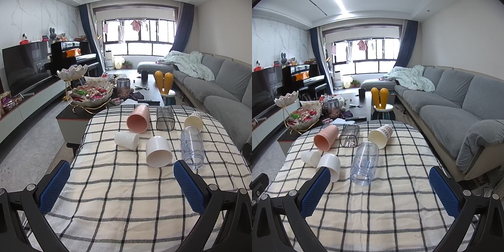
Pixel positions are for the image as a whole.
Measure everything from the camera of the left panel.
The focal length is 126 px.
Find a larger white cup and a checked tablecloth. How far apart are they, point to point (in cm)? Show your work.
Larger white cup: at (158, 154), depth ≈ 28.8 cm
Checked tablecloth: at (123, 201), depth ≈ 23.9 cm
Offset in the image plane ≈ 12.7 cm
Depth offset = 28.8 − 23.9 = 4.9 cm
Total distance = √(offset in the image plane² + depth offset²) = √(12.7² + 4.9²) = 13.6 cm
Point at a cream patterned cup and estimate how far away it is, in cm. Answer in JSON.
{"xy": [194, 120], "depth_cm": 38.8}
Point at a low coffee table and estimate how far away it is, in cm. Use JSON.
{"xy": [154, 93], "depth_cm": 101.0}
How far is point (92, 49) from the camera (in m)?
2.918
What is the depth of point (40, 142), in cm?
114.6
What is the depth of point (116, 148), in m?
0.375
